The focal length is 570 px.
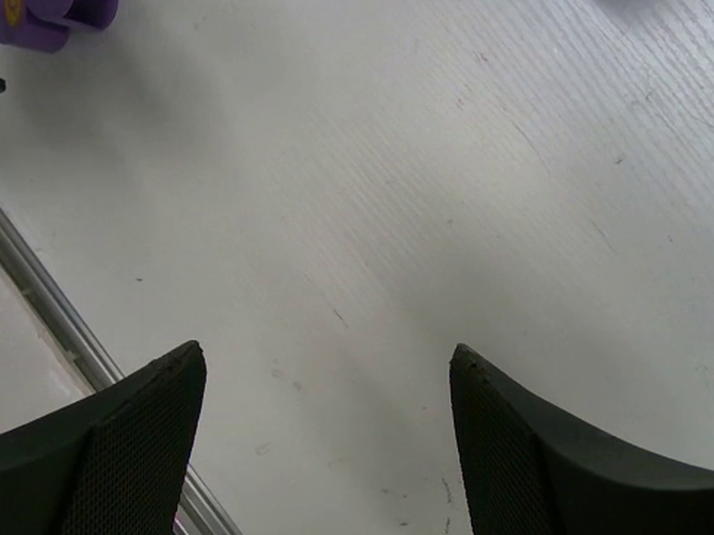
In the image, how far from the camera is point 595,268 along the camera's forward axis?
0.266 metres

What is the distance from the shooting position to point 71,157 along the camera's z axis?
364 mm

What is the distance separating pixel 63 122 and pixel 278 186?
15.8cm

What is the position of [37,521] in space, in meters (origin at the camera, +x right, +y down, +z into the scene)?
(-0.040, 0.032, 0.069)

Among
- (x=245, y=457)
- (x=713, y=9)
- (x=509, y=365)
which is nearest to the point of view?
(x=713, y=9)

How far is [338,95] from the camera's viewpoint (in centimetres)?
29.6

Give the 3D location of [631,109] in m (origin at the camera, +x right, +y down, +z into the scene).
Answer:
(0.120, -0.068, 0.251)

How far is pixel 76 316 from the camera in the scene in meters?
0.388

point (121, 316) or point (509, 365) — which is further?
point (121, 316)

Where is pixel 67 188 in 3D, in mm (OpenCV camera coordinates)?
(-189, -52, 370)

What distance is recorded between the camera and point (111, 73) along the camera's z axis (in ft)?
1.124

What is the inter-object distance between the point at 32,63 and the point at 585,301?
0.359m

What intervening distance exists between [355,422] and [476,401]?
217 millimetres

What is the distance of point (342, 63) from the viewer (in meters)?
0.293

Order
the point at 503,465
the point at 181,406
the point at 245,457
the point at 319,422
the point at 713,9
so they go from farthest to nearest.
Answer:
the point at 245,457 → the point at 319,422 → the point at 713,9 → the point at 181,406 → the point at 503,465

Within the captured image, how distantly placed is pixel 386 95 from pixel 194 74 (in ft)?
0.375

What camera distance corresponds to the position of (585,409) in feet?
0.911

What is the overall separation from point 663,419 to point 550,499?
0.230 meters

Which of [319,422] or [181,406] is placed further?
[319,422]

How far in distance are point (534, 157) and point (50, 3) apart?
0.882 feet

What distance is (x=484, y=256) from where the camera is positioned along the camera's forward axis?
11.14 inches

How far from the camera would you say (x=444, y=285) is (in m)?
0.292
